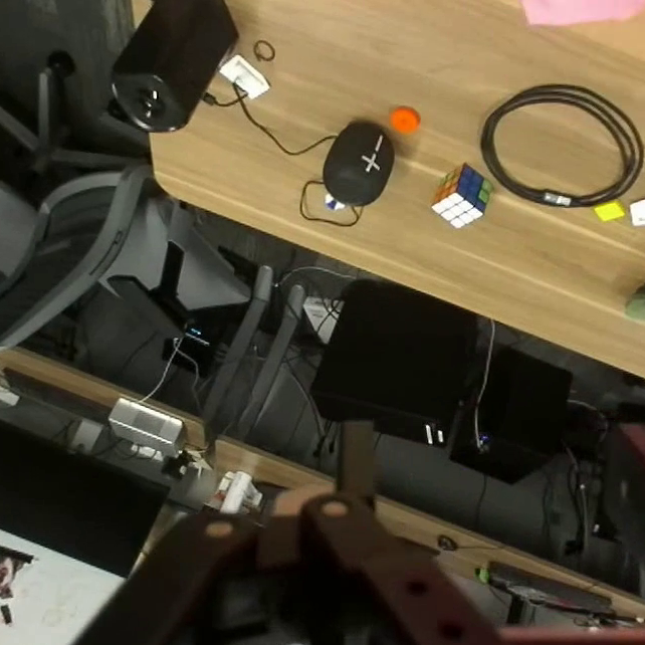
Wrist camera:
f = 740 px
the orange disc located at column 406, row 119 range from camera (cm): 103.6
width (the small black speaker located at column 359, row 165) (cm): 9.5
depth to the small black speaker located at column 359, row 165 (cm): 103.5
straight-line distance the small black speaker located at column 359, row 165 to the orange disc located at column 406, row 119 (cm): 9.3
